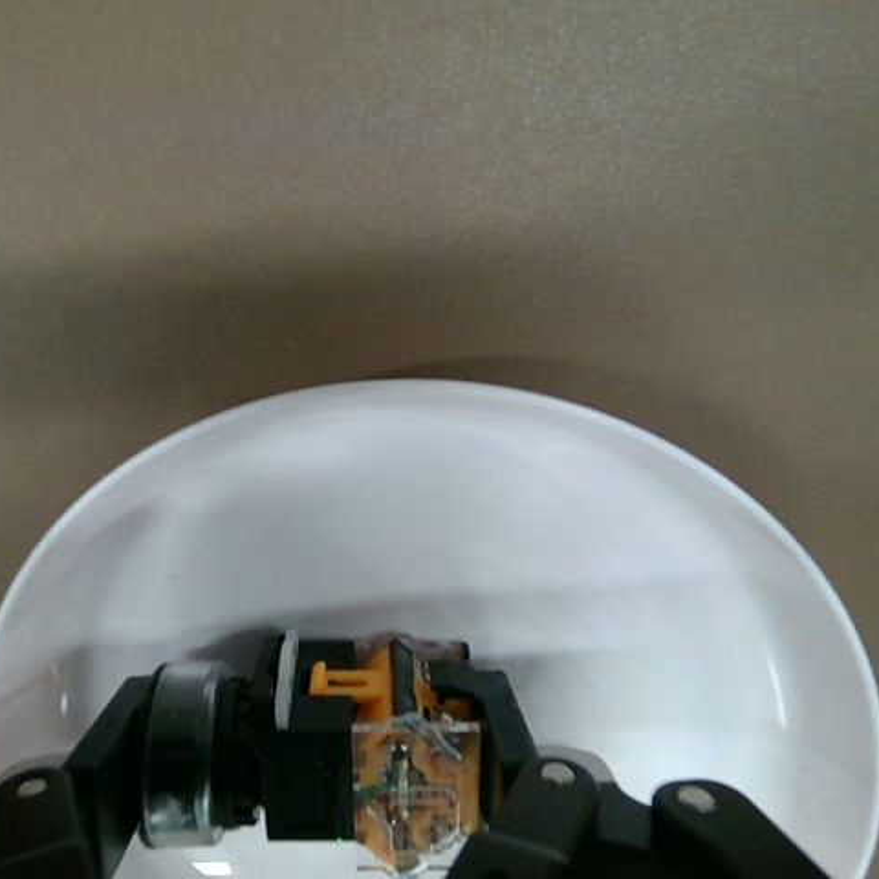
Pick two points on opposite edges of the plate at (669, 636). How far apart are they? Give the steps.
Physical size ≈ 15.8 cm
Edge pixels: (24, 565), (862, 651)
Apparent size = sqrt((862 - 24)^2 + (651 - 565)^2) = 842 px
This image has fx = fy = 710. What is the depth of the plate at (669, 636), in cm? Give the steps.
Depth = focal length * physical size / apparent size = 710 * 15.8 / 842 = 13.3 cm
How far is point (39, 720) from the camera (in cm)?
15.7
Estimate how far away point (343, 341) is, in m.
0.139
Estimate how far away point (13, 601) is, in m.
0.139
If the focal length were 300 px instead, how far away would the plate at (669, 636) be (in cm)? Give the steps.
Depth = focal length * physical size / apparent size = 300 * 15.8 / 842 = 5.6 cm
